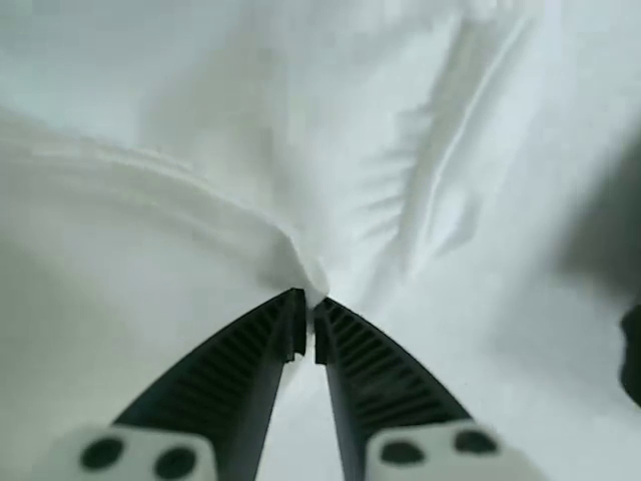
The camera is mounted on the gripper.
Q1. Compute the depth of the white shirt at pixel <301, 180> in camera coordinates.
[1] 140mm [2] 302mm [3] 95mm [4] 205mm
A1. 1

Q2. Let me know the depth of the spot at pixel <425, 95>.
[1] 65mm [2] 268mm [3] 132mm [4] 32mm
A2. 3

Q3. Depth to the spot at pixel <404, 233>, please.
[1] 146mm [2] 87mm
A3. 1

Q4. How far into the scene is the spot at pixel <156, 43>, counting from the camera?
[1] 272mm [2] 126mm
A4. 2

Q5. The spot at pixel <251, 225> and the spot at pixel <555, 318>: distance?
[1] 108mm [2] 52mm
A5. 1

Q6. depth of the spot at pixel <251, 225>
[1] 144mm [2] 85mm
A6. 1

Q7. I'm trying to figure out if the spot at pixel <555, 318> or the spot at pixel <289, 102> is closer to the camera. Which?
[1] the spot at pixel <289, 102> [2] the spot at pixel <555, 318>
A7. 1

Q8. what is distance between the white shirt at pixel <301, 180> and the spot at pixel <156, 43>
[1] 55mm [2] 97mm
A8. 1

